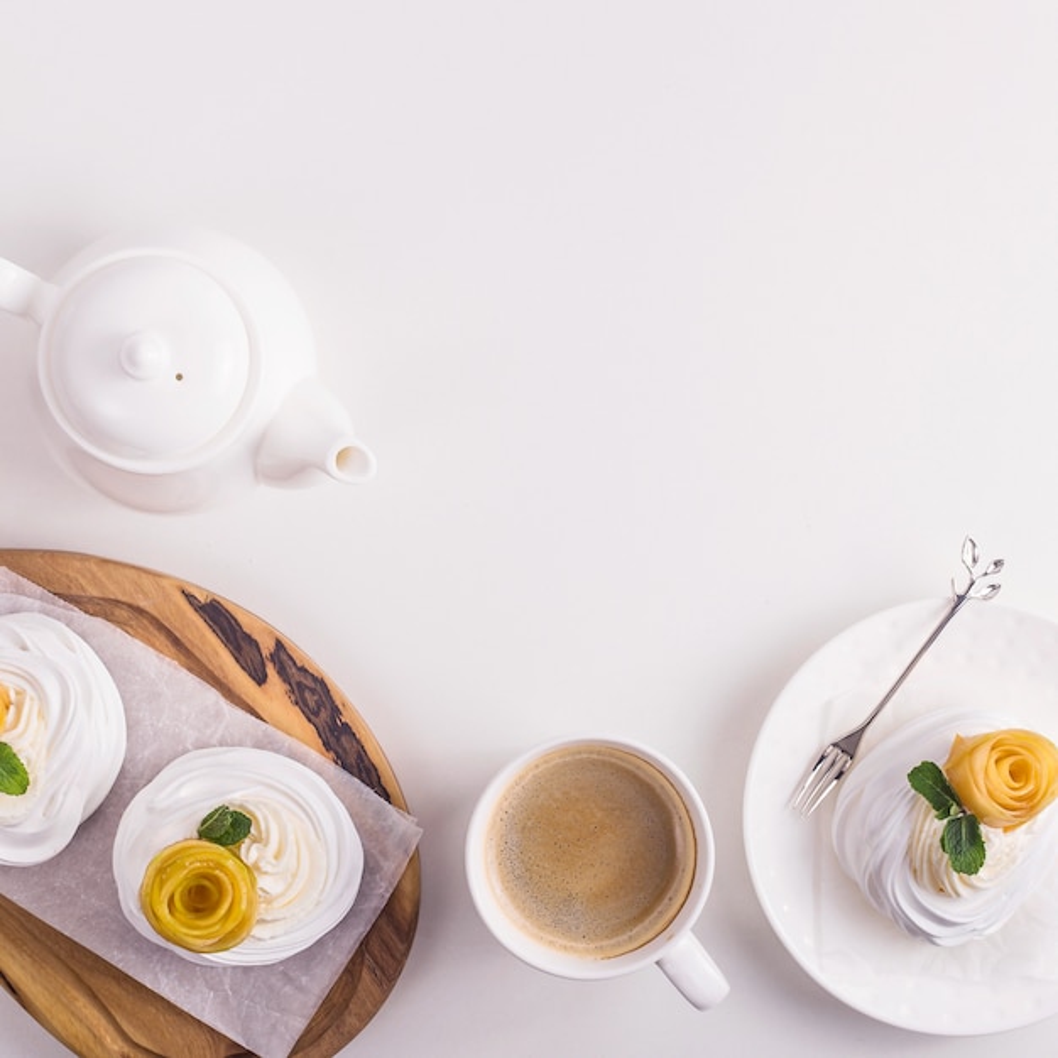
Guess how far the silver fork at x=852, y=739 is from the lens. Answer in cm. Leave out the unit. 66.5
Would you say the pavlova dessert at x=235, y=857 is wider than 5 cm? yes
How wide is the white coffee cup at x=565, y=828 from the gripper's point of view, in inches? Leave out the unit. 3.6
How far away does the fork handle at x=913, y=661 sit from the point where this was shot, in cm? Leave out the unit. 66.6
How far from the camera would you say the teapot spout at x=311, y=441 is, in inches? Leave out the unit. 23.4
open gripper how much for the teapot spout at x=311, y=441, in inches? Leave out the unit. 1.3
